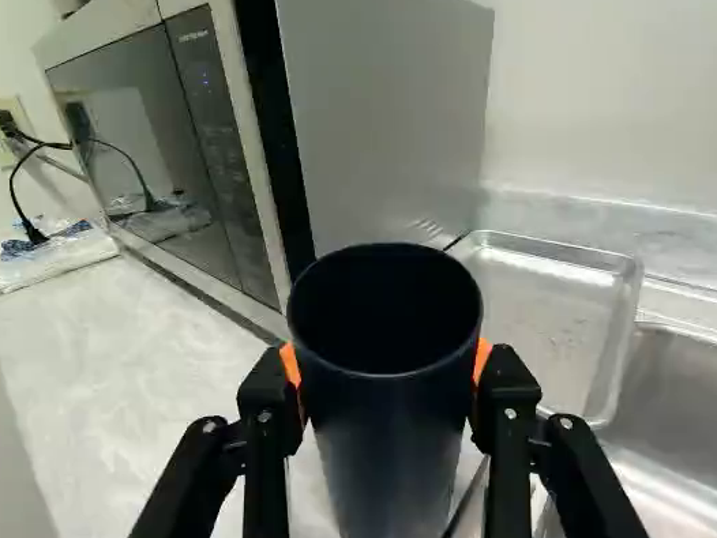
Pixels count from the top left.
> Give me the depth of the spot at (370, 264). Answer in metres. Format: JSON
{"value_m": 0.152}
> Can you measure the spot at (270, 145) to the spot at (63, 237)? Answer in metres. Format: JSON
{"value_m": 0.591}
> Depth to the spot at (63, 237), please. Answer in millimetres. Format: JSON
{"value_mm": 598}
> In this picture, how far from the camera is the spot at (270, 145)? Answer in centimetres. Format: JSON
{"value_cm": 22.1}
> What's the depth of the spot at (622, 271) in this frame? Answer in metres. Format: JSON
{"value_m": 0.411}
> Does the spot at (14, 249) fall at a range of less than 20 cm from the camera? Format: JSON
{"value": false}
